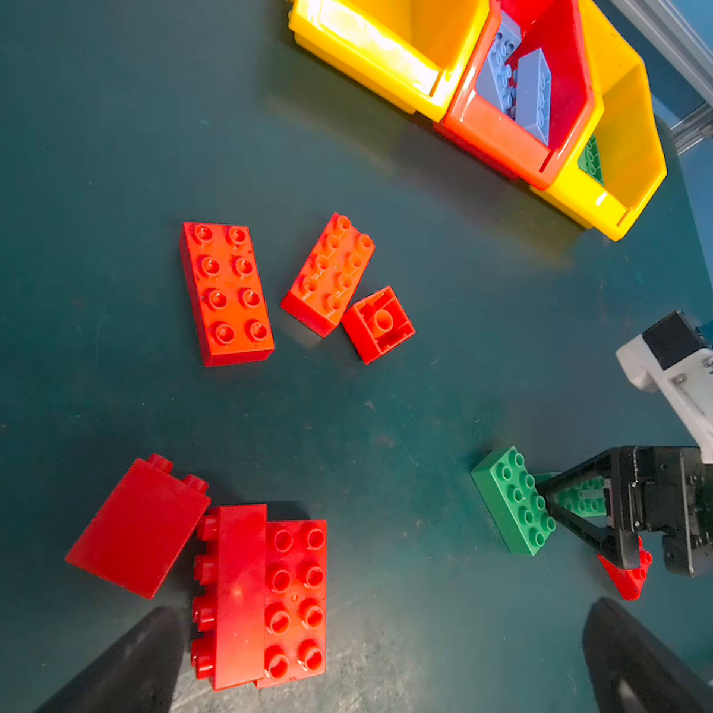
Is a leftward sweep from the image centre the one that risks meeting the red lego at 131,543?
yes
If the green brick at 503,479 were packed so it is in the same image column as the red lego at 131,543, would that mean pushing it left?
yes
Poking the green brick at 503,479 so it moves toward the image's vertical centre line: left or right side?
right
